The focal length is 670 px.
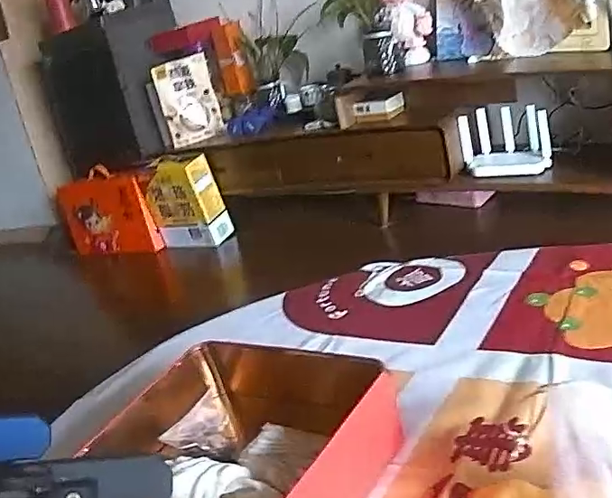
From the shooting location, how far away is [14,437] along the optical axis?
211mm

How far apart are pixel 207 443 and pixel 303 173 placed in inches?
69.12

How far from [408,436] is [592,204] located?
1.69 metres

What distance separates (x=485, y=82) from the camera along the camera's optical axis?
189.4 cm

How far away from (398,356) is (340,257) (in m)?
1.46

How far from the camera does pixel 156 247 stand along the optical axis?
2.50 metres

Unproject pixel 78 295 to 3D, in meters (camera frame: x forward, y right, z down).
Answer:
(2.354, -0.828, 0.146)

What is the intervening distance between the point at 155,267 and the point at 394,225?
33.78 inches

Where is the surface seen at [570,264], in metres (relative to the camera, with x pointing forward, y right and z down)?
(0.648, 0.267, 0.010)

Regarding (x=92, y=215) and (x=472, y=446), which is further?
(x=92, y=215)

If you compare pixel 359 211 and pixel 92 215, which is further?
pixel 92 215

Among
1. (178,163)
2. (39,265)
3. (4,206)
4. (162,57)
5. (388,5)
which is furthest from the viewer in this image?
(4,206)

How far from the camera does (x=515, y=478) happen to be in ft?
1.32

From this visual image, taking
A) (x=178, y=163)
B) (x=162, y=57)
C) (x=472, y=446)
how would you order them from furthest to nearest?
(x=162, y=57) → (x=178, y=163) → (x=472, y=446)

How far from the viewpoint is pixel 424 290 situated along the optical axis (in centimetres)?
67.0

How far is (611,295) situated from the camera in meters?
0.57

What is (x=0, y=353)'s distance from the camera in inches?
83.44

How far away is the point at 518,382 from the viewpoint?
49.5 cm

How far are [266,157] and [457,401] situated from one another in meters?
1.81

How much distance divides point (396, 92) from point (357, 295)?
4.710 ft

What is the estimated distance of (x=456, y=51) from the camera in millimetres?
2040

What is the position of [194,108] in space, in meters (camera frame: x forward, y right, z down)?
(2.408, -0.407, -0.518)
